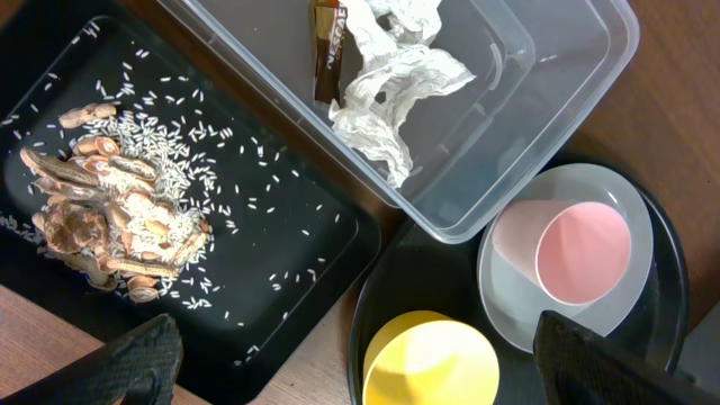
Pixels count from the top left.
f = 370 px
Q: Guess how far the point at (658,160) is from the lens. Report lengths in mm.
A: approximately 378 millimetres
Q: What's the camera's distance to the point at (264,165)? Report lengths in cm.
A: approximately 29.2 centimetres
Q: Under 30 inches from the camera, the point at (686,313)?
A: yep
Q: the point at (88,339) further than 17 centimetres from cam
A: yep
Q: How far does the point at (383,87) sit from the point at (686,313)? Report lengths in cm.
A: approximately 40.1 centimetres
